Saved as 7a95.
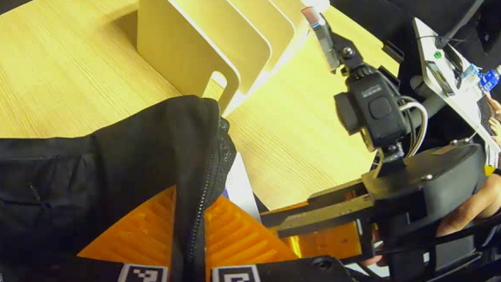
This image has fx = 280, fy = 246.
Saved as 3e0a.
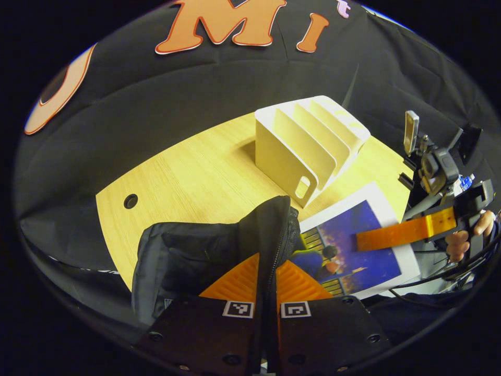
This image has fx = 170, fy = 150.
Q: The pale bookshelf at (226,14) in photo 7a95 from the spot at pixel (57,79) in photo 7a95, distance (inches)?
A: 12.7
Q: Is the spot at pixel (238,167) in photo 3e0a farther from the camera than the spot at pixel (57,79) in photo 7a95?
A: yes
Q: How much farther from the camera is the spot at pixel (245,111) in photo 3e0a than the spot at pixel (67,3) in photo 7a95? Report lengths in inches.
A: 10.2
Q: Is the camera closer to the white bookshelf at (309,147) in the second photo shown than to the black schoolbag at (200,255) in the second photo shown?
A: no
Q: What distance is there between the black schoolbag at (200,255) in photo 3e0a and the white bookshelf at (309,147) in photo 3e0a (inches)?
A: 16.2
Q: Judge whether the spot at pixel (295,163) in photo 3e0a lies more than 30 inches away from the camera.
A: no
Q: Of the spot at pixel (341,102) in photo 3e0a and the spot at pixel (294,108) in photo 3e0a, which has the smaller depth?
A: spot at pixel (294,108) in photo 3e0a
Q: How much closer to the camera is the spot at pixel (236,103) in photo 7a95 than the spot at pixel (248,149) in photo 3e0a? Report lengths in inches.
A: 3.4
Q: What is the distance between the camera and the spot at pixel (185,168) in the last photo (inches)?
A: 21.2
